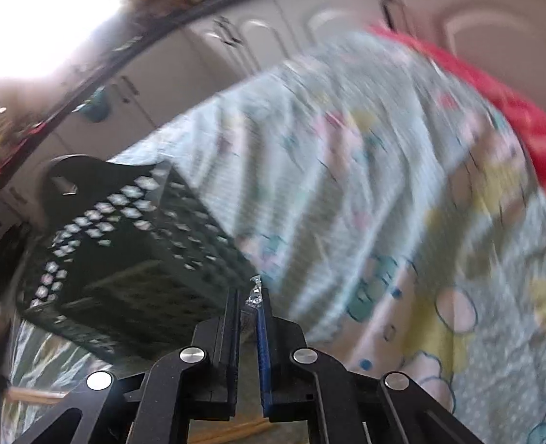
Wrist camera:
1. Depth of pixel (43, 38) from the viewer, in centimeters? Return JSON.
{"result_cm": 119.0}
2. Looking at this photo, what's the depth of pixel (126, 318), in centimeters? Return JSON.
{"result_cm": 17.1}
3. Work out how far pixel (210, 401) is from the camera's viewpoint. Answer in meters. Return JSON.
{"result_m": 0.063}
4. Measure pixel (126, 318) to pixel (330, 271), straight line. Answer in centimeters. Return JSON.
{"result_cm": 14.7}
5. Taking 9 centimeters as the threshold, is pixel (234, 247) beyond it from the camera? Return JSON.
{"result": true}
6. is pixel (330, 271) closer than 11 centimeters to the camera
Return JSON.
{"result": false}
